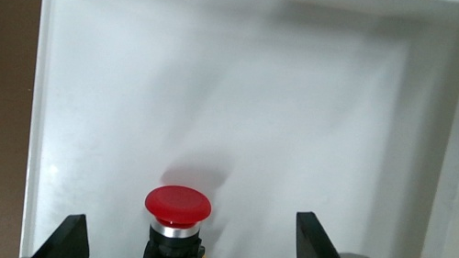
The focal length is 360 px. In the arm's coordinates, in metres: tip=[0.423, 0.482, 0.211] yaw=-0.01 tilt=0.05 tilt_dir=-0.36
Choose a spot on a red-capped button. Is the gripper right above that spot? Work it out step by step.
Red-capped button: pixel (177, 206)
Going straight down, the gripper lands at: (192, 171)
Gap right in the image: about -0.008 m
Gap up in the image: about -0.010 m
Image right, in the arm's axes = (cos(yaw), sin(yaw)) = (cos(-0.01), sin(-0.01)) = (1.000, -0.010)
Image up, in the arm's axes = (-sin(yaw), cos(yaw)) = (0.010, 1.000)
Move = gap right * image right + gap up * image up = -0.008 * (1.000, -0.010) + (-0.010) * (0.010, 1.000) = (-0.008, -0.010) m
New position = tip + move = (0.423, 0.482) + (-0.008, -0.010) = (0.415, 0.472) m
Length of the move = sqrt((-0.008)^2 + (-0.010)^2) = 0.013 m
Lined up (within 0.02 m)? 0.013 < 0.02, so yes
